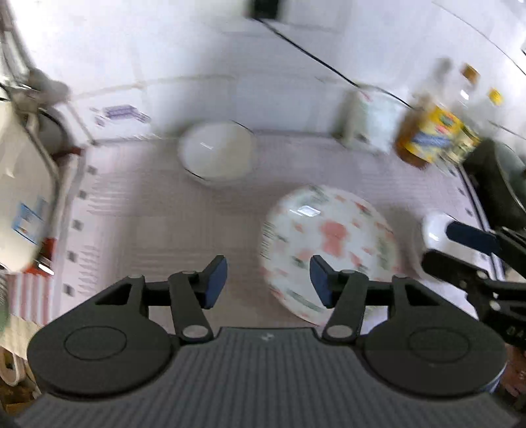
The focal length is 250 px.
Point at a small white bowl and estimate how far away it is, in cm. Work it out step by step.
Location: (216, 152)
Edges: (179, 154), (255, 150)
Size in the image = sqrt((255 - 179)**2 + (154 - 150)**2) = 76 px
Physical size ~ 11.9 cm
Distance from the camera = focal length * physical size / size in the image = 250 * 11.9 / 76 = 39.1 cm
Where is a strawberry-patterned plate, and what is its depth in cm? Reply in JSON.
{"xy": [331, 223], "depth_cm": 36.3}
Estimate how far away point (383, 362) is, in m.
0.045
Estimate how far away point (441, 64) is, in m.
0.316
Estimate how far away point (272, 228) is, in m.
0.331
